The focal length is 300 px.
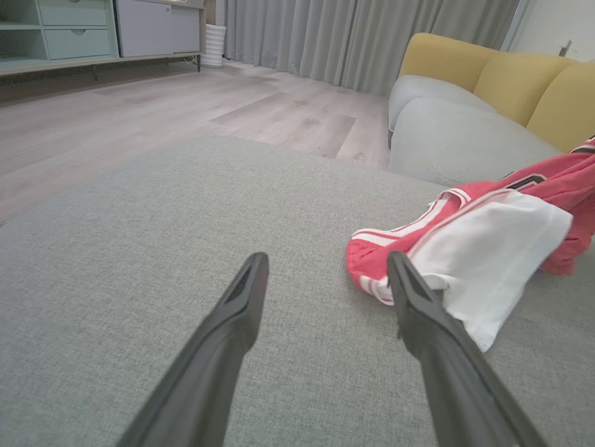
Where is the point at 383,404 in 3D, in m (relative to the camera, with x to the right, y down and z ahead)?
(0.052, 0.109, 0.172)

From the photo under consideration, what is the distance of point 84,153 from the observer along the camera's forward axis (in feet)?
3.94

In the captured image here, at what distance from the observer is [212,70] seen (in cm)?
295.1

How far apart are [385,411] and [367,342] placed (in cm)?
4.4

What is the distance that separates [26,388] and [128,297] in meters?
0.07

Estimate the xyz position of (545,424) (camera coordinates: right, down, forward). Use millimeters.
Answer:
(154, 125, 163)

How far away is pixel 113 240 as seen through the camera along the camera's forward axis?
26.2cm

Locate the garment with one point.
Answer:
[486, 249]

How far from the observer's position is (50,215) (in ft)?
0.96

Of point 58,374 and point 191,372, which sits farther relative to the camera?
point 58,374

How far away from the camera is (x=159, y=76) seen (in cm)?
239.9

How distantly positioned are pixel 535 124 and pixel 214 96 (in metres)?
1.92

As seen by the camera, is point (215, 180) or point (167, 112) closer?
point (215, 180)

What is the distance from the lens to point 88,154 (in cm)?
119.8

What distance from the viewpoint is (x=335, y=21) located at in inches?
128.24

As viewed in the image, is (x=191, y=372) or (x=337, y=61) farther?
(x=337, y=61)

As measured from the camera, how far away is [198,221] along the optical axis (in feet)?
0.95

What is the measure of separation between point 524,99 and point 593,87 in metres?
0.50
